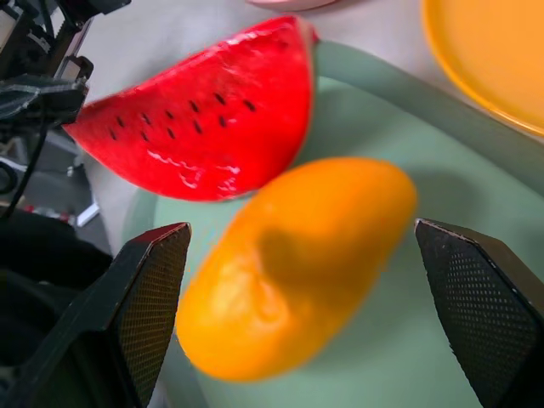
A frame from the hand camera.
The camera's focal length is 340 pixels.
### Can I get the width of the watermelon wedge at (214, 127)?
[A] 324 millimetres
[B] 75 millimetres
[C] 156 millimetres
B

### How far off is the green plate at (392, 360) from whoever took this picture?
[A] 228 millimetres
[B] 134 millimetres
B

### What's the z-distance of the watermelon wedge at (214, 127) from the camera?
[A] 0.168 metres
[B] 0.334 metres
A

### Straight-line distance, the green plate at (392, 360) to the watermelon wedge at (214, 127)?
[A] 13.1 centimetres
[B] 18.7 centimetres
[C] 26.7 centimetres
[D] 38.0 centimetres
A

